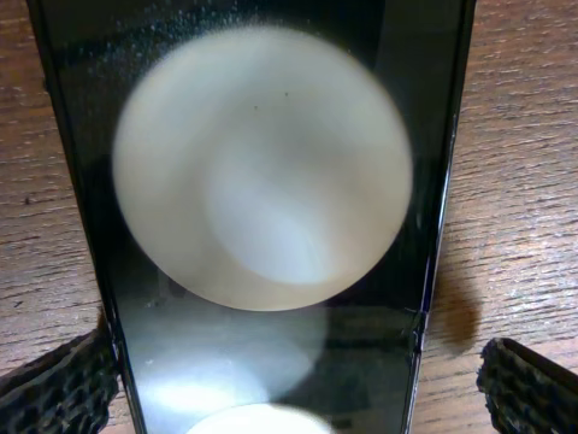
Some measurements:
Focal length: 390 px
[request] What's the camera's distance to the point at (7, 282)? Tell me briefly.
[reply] The point at (7, 282) lies at roughly 0.092 m from the camera.
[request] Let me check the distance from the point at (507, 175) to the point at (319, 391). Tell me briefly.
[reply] As the crow flies, the point at (507, 175) to the point at (319, 391) is 0.069 m.
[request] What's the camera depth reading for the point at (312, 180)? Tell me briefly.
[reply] From the lens, the point at (312, 180) is about 0.075 m away.
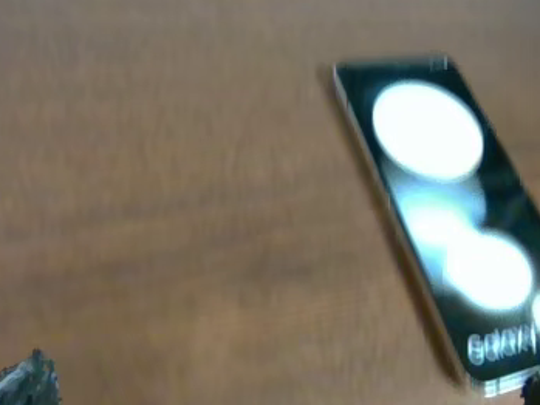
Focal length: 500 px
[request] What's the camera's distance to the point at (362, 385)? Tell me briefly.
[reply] The point at (362, 385) lies at roughly 0.176 m from the camera.
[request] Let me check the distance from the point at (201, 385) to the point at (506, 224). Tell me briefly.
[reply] As the crow flies, the point at (201, 385) to the point at (506, 224) is 0.146 m.
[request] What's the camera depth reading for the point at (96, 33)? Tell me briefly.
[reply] From the lens, the point at (96, 33) is about 0.250 m away.
